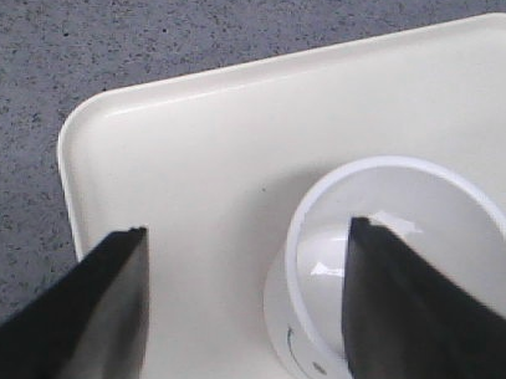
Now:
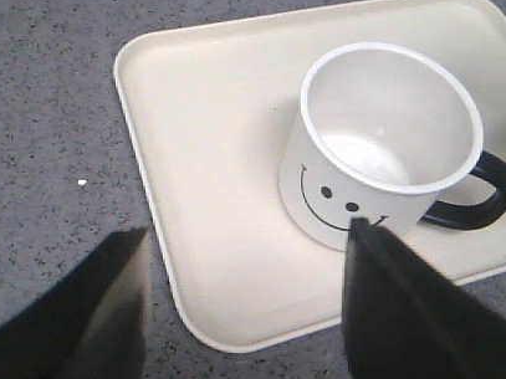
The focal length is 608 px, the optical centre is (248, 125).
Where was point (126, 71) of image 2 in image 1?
[74, 144]
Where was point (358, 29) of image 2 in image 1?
[373, 70]
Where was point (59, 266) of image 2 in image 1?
out of view
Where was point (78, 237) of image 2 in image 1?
out of view
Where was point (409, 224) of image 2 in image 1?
out of view
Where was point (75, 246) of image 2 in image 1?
out of view
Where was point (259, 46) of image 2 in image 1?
[246, 99]
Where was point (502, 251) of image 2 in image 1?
out of view
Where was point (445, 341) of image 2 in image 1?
on the gripper
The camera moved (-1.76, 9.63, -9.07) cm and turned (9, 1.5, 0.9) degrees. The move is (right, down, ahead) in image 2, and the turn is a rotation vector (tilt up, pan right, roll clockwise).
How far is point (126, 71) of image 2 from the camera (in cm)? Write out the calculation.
In image 1: (74, 144)
Lens distortion: small
Without the rotation = (74, 144) rotated by (-9, -1.5, -0.9) degrees = (54, 244)
Disparity in y = 244 - 71 = 173 px
Pixels from centre = 244 - 125 = 119 px
Depth = (focal length · move down - pixels from centre · move ahead) / disparity = (608 · 9.63 - 119 · (-9.07)) / 173 = (5855.04 - (-1079.33)) / 173 = 6934.37 / 173 = 40.1 cm
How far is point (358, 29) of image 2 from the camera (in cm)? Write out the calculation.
In image 1: (373, 70)
Lens distortion: small
Without the rotation = (373, 70) rotated by (-9, -1.5, -0.9) degrees = (356, 164)
Disparity in y = 164 - 29 = 135 px
Pixels from centre = 164 - 125 = 39 px
Depth = (focal length · move down - pixels from centre · move ahead) / disparity = (608 · 9.63 - 39 · (-9.07)) / 135 = (5855.04 - (-353.73)) / 135 = 6208.77 / 135 = 46.0 cm
